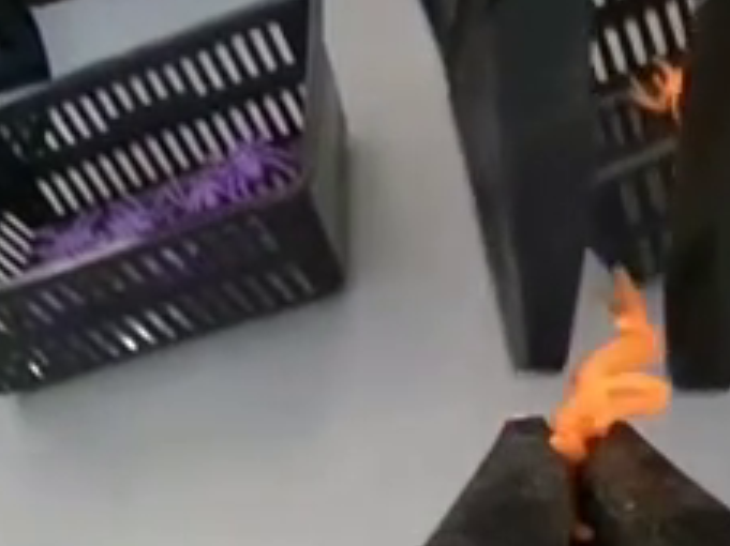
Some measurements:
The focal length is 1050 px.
Relative to the camera, point (107, 200) sits at a depth of 41.1 centimeters.
Relative to point (638, 43), point (246, 126) is further back by 5.4 centimeters.
Relative to the camera, point (332, 245) sits at a depth of 31.3 centimeters.
In camera coordinates, point (284, 49) has a depth of 37.3 centimeters.
The distance separating point (271, 62) and point (419, 110) is roughly 5.5 centimeters.
Seen from the camera, point (419, 110) lies at a depth of 38.2 centimeters.
Point (271, 62) sits 37.6 centimeters from the camera.
Measured in 3D, the distance from point (246, 126) to point (107, 200) is 6.5 centimeters.
